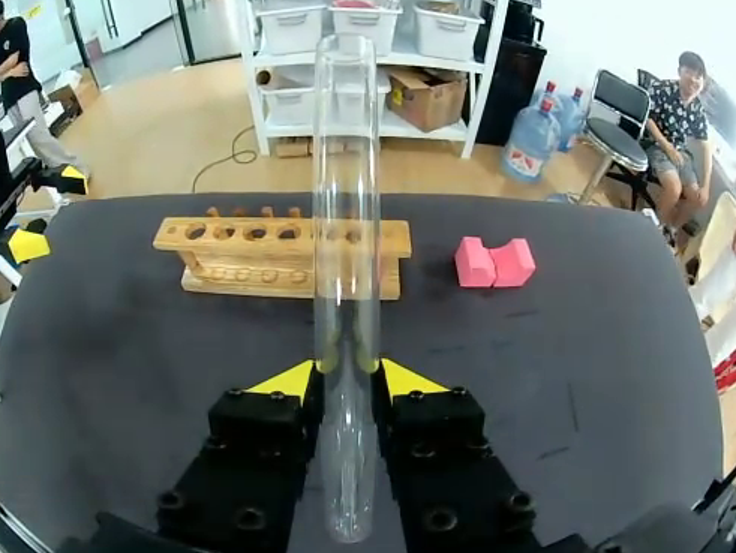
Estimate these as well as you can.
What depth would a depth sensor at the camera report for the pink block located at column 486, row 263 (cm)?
Approx. 32 cm.
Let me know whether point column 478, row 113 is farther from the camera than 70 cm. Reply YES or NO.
YES.
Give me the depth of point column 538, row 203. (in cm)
Approx. 43 cm.
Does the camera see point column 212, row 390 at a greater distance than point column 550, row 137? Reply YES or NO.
NO.
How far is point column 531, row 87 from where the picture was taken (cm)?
Approx. 136 cm.
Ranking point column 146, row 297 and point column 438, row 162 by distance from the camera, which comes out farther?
Point column 438, row 162.
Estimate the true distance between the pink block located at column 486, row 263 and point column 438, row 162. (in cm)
Approx. 146 cm.
